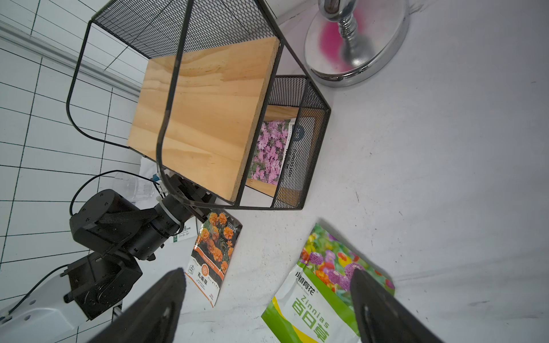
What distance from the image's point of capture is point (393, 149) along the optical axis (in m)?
0.254

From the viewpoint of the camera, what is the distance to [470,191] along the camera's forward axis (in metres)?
0.208

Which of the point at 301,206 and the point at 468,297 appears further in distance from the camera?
the point at 301,206

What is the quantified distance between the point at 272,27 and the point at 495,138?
0.836ft

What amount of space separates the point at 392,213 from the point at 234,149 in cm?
21.3

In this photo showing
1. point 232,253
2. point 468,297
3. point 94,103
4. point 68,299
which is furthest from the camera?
point 94,103

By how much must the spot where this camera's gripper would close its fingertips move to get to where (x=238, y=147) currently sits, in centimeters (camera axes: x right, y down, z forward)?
(-2.9, -7.2, 8.7)

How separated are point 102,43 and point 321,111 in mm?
639

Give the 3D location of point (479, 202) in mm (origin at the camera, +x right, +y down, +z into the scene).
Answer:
(224, 30, 204)

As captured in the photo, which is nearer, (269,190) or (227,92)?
(227,92)

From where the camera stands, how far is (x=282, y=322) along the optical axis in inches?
11.92

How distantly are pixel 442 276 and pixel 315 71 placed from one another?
303 millimetres

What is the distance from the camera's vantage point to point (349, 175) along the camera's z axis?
0.281m

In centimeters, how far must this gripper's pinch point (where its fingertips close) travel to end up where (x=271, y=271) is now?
26.4

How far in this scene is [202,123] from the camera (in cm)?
22.1

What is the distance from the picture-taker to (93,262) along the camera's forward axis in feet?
0.903

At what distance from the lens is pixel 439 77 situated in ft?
0.774

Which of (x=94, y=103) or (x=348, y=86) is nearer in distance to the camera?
(x=348, y=86)

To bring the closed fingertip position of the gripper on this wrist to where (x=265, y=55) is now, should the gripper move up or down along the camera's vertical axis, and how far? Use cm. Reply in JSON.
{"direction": "up", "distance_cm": 15.2}

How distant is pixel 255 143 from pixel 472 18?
0.968 feet

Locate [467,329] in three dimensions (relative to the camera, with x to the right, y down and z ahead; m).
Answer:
(0.204, 0.151, 0.196)

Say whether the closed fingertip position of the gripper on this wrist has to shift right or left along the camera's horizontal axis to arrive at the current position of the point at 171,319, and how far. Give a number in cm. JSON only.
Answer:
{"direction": "left", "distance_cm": 4.3}

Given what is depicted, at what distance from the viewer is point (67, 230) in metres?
0.580

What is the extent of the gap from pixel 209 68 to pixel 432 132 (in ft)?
0.915

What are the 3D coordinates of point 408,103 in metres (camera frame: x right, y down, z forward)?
(0.183, -0.083, 0.250)

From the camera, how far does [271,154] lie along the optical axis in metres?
0.341

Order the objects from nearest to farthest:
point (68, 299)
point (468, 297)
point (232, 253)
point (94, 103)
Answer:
point (468, 297) → point (68, 299) → point (232, 253) → point (94, 103)
